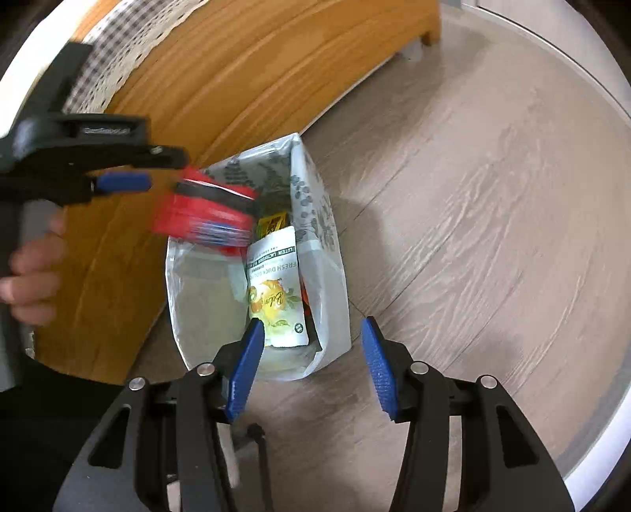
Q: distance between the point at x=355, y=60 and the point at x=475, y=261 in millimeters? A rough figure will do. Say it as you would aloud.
Four hundred twenty-four millimetres
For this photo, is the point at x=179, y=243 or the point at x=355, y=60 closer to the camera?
The point at x=179, y=243
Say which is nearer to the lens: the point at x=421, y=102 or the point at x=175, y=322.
The point at x=175, y=322
